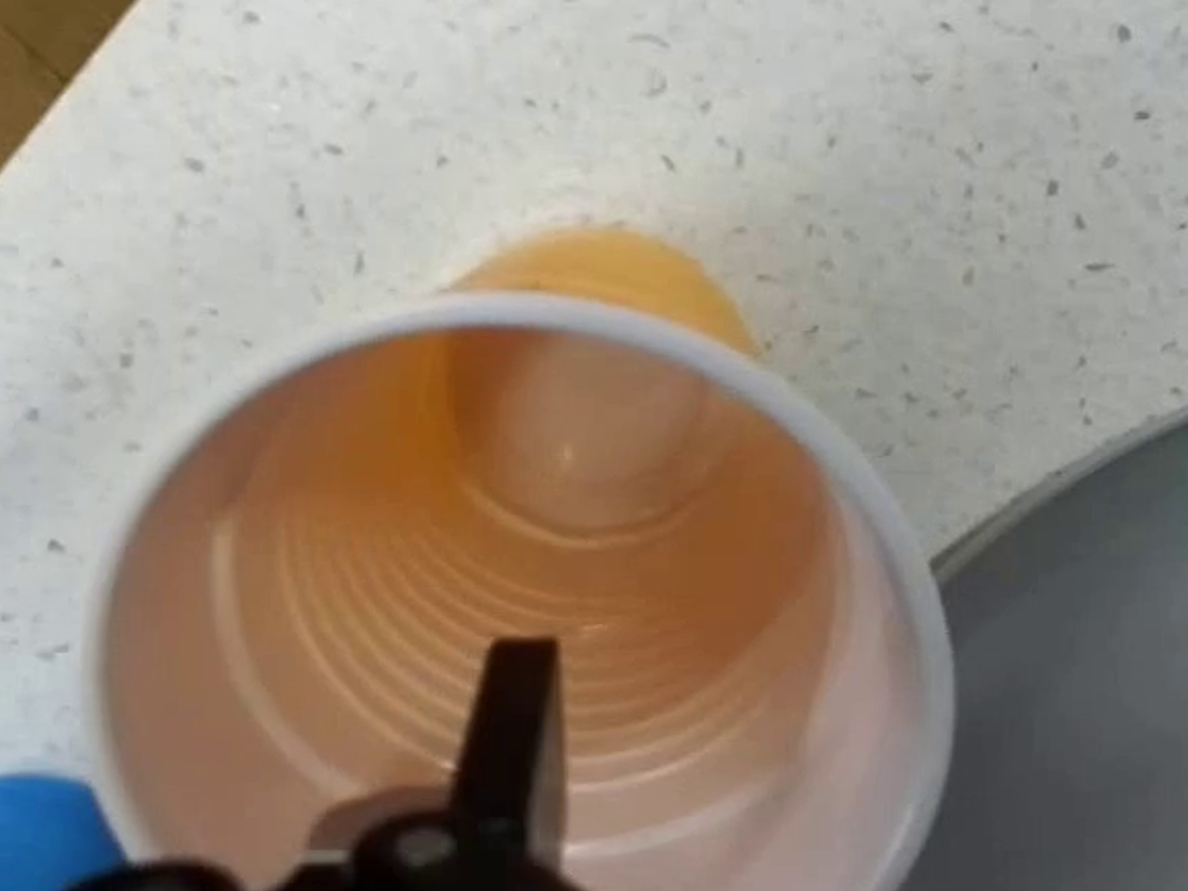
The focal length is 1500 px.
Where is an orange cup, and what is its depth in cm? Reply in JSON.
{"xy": [520, 462], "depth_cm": 27.0}
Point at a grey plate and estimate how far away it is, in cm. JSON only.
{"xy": [1158, 873], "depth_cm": 30.0}
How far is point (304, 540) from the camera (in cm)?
20.3
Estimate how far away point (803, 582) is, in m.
0.215
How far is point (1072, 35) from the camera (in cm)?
24.3
